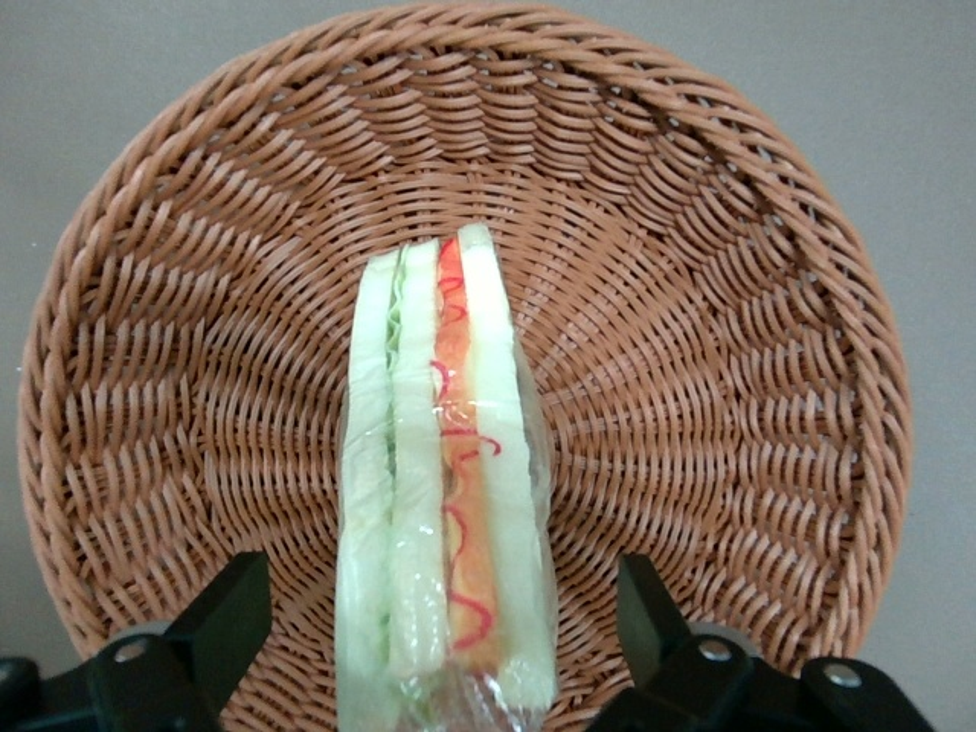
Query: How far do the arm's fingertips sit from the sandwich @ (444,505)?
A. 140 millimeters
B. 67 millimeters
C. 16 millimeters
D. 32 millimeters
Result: D
